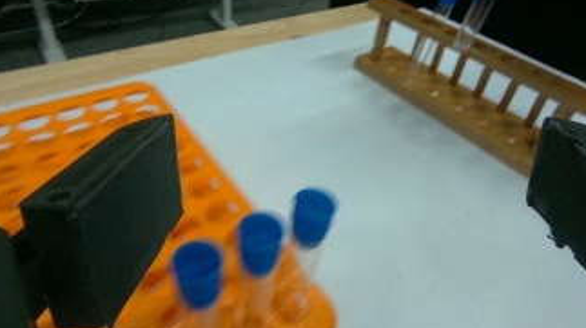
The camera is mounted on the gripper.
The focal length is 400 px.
To get the orange rack at pixel (22,142) over to the wooden rack at pixel (505,133), would it have to go right or left in the image? Answer: right
In terms of distance from the camera, is the wooden rack at pixel (505,133) closer or farther than the orange rack at pixel (22,142)? Answer: farther
in this photo, which way does the wooden rack at pixel (505,133) have to slide to end up at the blue cap at pixel (196,256): right or left? Answer: left
From what you can see on screen, is the wooden rack at pixel (505,133) up or down from the blue cap at pixel (196,256)? Answer: up
Is the blue cap at pixel (196,256) down or up from the orange rack at pixel (22,142) as it appears in the image? Answer: down
which direction in depth does the wooden rack at pixel (505,133) travel to get to the blue cap at pixel (196,256): farther from the camera or closer to it? Answer: closer
